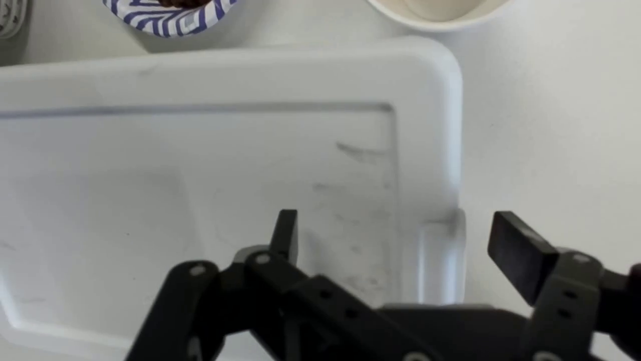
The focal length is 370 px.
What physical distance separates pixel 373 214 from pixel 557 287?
0.082 m

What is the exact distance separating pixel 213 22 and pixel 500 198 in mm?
244

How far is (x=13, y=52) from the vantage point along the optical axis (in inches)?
14.14

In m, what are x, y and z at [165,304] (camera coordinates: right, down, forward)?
(-0.040, 0.031, 0.094)

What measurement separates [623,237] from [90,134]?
0.348 metres

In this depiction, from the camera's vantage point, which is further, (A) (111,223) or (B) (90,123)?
(A) (111,223)

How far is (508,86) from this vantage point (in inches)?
9.88

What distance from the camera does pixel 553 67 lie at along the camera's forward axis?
9.46 inches

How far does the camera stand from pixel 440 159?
0.471ft

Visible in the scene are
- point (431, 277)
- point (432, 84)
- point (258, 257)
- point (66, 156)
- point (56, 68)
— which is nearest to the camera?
point (258, 257)

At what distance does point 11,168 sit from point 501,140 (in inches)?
12.57

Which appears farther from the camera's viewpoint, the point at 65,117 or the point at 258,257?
the point at 65,117

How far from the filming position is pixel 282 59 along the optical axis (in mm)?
148

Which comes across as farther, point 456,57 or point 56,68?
point 456,57

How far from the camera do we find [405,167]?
0.149m

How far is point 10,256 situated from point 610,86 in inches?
16.47

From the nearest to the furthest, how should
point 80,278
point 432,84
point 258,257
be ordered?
point 258,257, point 432,84, point 80,278

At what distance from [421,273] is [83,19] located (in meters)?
0.356

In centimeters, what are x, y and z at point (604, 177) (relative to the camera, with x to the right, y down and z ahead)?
(19.3, -0.3, 25.1)

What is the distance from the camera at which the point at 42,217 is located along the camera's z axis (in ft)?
0.770

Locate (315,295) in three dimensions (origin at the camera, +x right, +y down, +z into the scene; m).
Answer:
(-0.002, 0.028, 0.091)

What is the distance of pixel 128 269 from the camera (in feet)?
0.760

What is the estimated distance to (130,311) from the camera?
24.4 centimetres
